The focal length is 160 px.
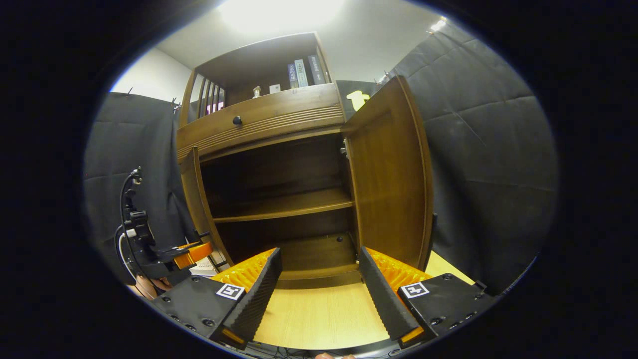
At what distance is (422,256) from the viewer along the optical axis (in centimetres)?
13.5

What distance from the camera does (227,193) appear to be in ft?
2.362

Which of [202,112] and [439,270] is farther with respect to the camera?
[202,112]

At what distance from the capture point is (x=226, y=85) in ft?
2.132

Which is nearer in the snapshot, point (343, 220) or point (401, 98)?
point (401, 98)

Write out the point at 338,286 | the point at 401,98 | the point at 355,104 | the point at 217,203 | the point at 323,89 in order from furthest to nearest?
the point at 355,104 > the point at 217,203 > the point at 338,286 > the point at 323,89 > the point at 401,98

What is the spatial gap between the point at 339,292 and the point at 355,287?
0.205ft

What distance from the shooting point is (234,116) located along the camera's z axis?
14.85 inches

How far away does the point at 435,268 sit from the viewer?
426 mm

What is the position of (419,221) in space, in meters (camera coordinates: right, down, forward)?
(0.105, 0.045, 0.140)

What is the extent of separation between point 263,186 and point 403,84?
79.9 cm

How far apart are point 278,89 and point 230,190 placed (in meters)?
0.628

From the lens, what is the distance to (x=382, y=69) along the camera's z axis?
3.485 feet

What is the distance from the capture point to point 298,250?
28.84 inches

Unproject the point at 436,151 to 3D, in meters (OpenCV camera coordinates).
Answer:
(0.685, -0.212, 0.740)

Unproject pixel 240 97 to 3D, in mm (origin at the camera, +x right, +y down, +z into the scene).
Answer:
(-456, -566, 714)

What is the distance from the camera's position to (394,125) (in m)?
0.158

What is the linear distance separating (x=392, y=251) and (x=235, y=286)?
230 mm

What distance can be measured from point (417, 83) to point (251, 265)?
1207 millimetres

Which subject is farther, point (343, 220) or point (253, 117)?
point (343, 220)

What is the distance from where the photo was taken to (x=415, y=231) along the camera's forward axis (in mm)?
148

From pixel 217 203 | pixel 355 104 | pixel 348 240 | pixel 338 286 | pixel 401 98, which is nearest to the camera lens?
pixel 401 98

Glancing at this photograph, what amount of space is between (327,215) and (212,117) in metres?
0.740
